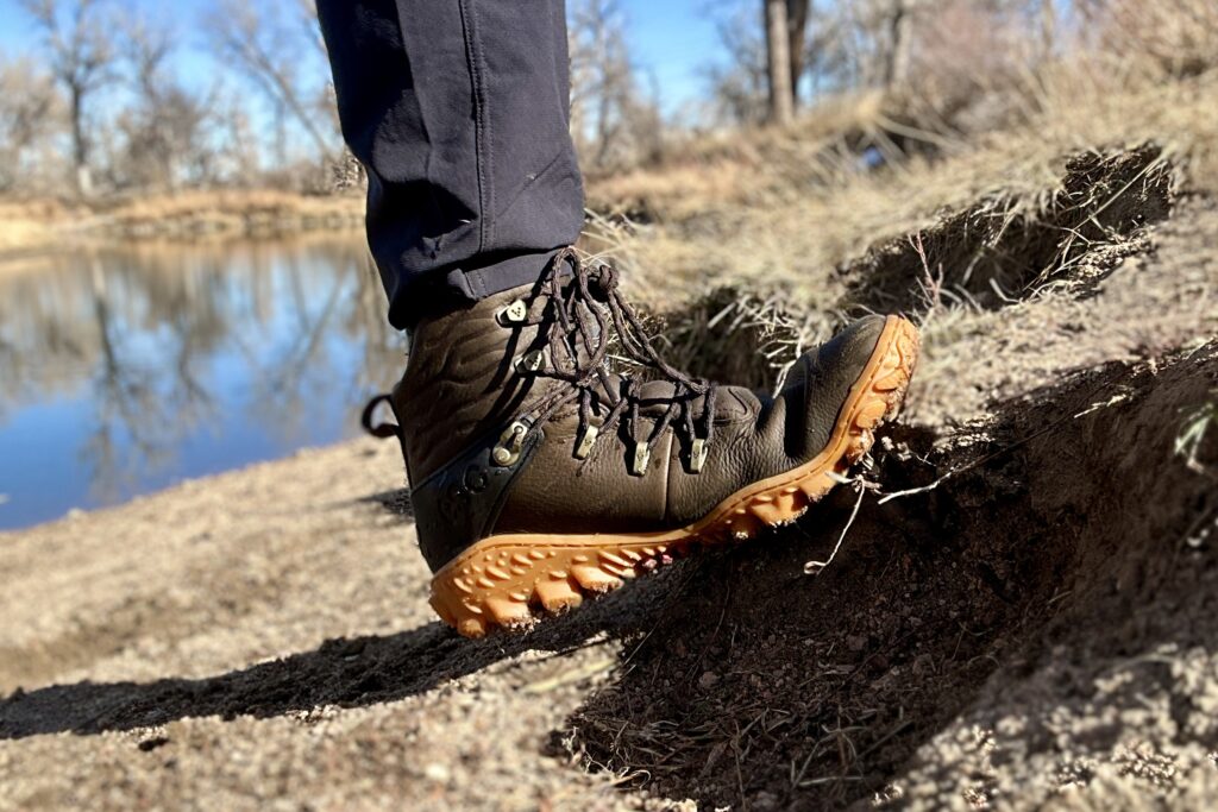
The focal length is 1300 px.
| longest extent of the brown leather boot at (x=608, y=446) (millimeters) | 276 |
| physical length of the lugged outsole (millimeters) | 279 |
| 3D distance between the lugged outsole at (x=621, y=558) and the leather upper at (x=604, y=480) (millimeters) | 44 |
